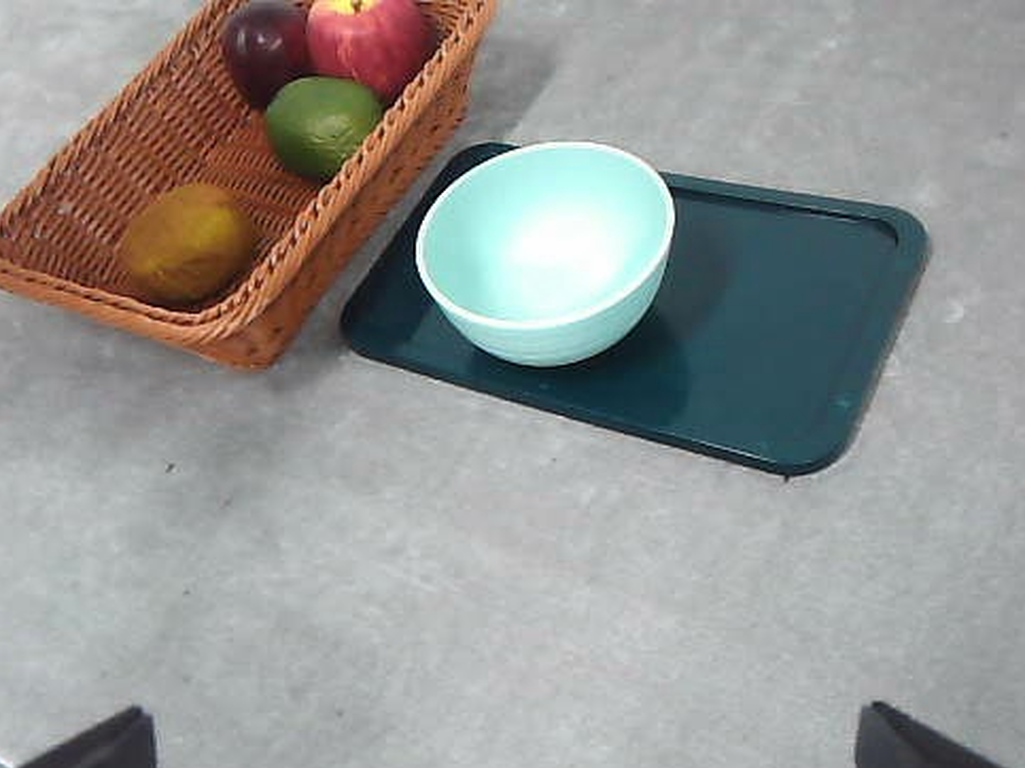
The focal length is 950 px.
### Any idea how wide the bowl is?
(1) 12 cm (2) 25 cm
1

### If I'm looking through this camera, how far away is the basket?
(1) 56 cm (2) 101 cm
1

